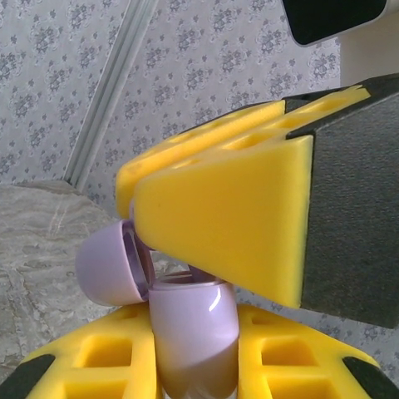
Seen from the camera, the spot at pixel (214, 355) lies at a depth of 2.6 inches.
Of the spot at pixel (49, 144) and the lavender charging case at (193, 328), the shallower in depth is the lavender charging case at (193, 328).
The segment joining the spot at pixel (167, 27) and the lavender charging case at (193, 328) has a length of 30.8 inches.
From where the picture was taken, the spot at pixel (301, 202) is about 2.5 inches away.
A string stretched from the spot at pixel (49, 144) to the spot at pixel (301, 202) would measure 30.6 inches.
The image puts the spot at pixel (167, 27) at a depth of 28.7 inches.
